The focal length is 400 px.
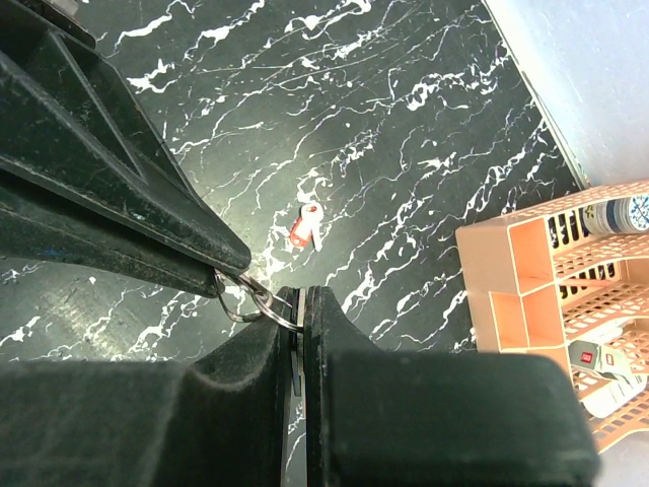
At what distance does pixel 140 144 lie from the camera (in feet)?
0.41

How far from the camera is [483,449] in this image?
3.4 cm

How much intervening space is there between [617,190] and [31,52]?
0.68m

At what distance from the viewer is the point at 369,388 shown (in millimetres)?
35

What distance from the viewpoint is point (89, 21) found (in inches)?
14.37

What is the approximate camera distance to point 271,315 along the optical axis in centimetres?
10.9

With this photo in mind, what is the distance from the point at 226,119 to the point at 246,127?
0.073 ft

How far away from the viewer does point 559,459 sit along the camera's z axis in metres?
0.03

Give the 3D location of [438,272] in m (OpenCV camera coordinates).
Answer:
(0.148, 0.033, 0.520)

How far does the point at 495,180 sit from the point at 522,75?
16.6 cm

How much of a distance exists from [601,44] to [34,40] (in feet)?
2.07

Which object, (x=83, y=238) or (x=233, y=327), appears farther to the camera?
(x=233, y=327)

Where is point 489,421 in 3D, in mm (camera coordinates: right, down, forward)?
(14, 15, 35)

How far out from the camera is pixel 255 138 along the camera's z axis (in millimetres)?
426

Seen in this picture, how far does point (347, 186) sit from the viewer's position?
0.47 metres

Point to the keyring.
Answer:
(246, 297)

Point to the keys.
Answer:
(312, 235)

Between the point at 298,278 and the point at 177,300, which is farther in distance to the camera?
the point at 298,278

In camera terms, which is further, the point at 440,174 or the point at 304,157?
the point at 440,174
